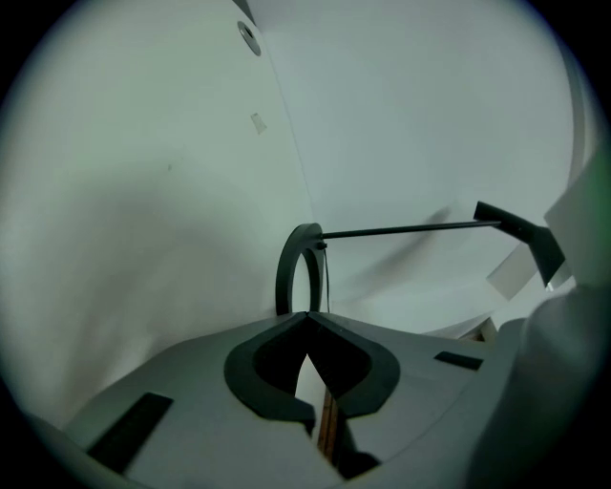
depth of the spot at pixel x=436, y=277:
37 centimetres
depth of the spot at pixel x=308, y=207:
29 centimetres
depth of the spot at pixel x=393, y=312:
41 centimetres
depth of the spot at pixel x=385, y=318:
40 centimetres
depth of the spot at pixel x=334, y=177:
28 centimetres
depth of the spot at pixel x=287, y=291:
14 centimetres
estimated depth of the spot at pixel x=370, y=212:
30 centimetres
